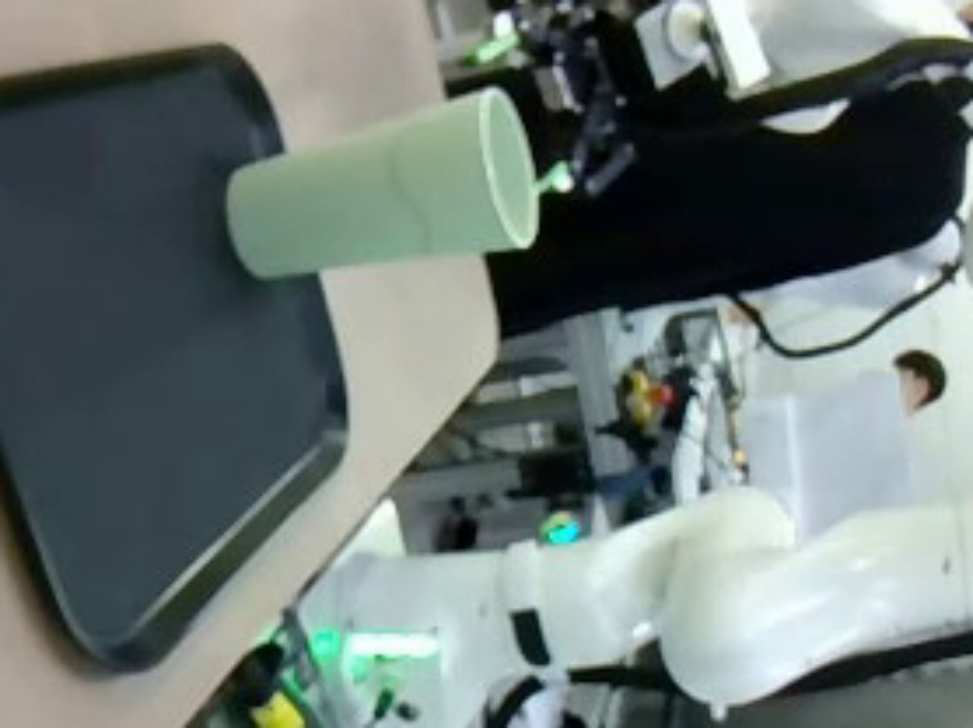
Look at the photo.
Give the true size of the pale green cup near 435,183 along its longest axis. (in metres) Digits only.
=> 0.167
